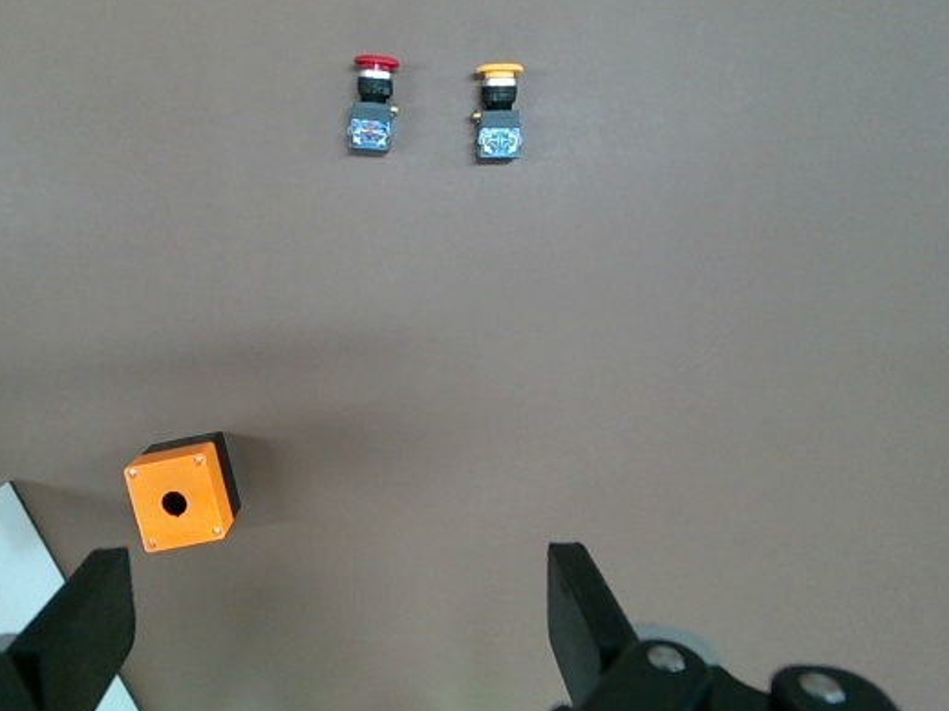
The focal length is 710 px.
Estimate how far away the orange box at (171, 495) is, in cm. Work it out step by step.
Real size ≈ 8.9 cm
Edges: (131, 505), (235, 481)
Size in pixels = √((235 - 131)² + (505 - 481)²) = 107 px
Depth = focal length × real size / size in pixels = 710 × 8.9 / 107 = 59.1 cm
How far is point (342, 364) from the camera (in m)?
0.643
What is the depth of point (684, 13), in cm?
59.4
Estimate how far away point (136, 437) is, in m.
0.657
